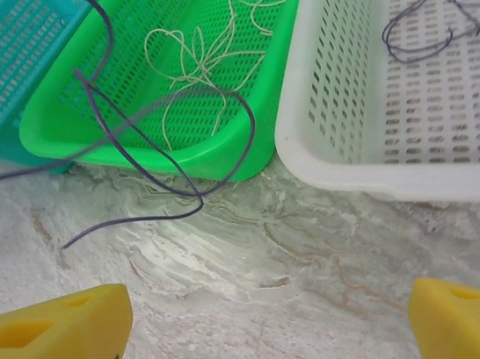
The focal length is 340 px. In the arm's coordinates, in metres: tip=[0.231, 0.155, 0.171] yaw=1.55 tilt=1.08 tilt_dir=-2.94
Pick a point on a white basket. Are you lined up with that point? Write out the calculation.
White basket: at (449, 127)
Where the gripper would land if lowered straight down: (364, 353)
Gap right in the picture ~ 0.090 m
Gap up in the picture ~ 0.146 m
Picture right, in the arm's axes = (cos(yaw), sin(yaw)) = (cos(1.55), sin(1.55)) = (0.021, 1.000)
Picture up, in the arm's axes = (-sin(yaw), cos(yaw)) = (-1.000, 0.021)
Move = gap right * picture right + gap up * picture up = 0.090 * (0.021, 1.000) + 0.146 * (-1.000, 0.021) = (-0.144, 0.093) m
New position = tip + move = (0.231, 0.155) + (-0.144, 0.093) = (0.087, 0.248) m
Length of the move = sqrt((-0.144)**2 + 0.093**2) = 0.171 m
Lined up (within 0.02 m)? 0.171 >= 0.02, so no
